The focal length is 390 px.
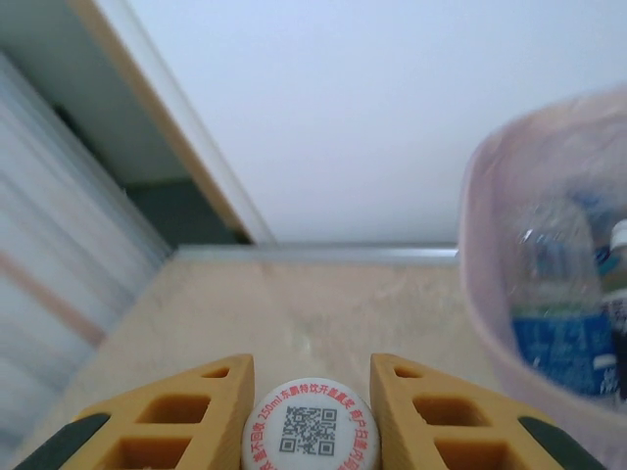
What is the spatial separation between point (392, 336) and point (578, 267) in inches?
13.20

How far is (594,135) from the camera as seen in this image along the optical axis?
29.1cm

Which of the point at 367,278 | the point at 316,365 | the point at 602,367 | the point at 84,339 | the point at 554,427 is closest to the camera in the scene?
the point at 554,427

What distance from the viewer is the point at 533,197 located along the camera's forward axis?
32.2 centimetres

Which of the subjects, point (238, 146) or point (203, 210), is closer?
point (238, 146)

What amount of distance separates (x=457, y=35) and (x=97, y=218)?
31.67 inches

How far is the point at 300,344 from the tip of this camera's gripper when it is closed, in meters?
0.532

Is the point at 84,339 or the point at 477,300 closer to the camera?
the point at 477,300

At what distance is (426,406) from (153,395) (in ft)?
0.167

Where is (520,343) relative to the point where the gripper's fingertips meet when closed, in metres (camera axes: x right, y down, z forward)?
(0.133, 0.037, 0.150)

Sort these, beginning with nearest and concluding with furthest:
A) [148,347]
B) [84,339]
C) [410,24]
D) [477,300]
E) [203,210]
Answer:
[477,300] < [410,24] < [148,347] < [84,339] < [203,210]

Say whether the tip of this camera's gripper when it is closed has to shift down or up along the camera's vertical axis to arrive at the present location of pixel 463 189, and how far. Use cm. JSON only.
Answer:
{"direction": "up", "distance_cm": 6.3}

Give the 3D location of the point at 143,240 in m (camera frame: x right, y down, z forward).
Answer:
(-0.415, 0.019, 0.953)

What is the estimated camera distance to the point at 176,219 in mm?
2966

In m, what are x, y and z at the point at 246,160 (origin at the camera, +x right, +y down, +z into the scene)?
(-0.129, -0.144, 0.766)

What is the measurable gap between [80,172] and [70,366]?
41.8cm

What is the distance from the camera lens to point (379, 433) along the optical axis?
0.078m

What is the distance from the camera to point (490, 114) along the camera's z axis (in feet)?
1.681

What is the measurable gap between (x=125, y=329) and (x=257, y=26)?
65.2 cm

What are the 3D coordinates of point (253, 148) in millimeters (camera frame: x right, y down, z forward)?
(-110, -160, 733)

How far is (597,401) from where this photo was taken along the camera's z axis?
0.222m

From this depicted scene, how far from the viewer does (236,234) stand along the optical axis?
953 mm

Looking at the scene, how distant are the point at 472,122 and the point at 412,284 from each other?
0.830 feet

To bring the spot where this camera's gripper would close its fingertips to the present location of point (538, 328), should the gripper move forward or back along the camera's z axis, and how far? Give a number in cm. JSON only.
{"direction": "forward", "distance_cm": 14.5}

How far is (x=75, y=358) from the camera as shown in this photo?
83.3 cm

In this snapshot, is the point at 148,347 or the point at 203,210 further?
the point at 203,210

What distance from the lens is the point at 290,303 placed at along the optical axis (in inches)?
26.91
